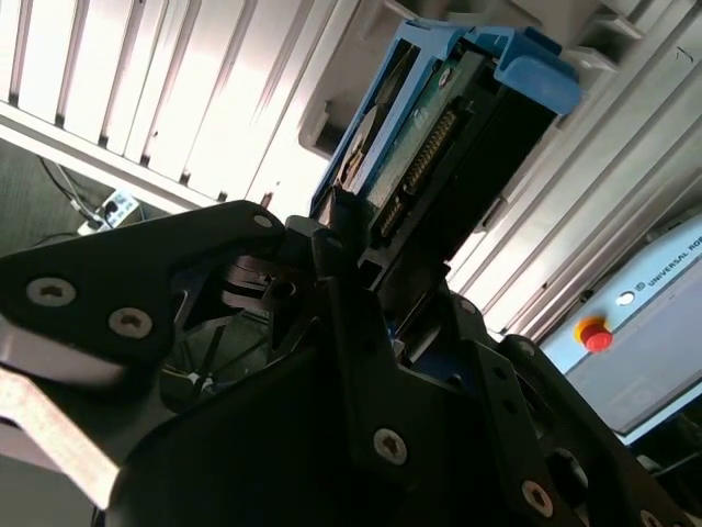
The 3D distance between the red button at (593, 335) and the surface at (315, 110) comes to 363 millimeters.
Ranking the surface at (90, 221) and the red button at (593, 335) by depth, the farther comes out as the surface at (90, 221).
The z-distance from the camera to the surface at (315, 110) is 389 millimeters.
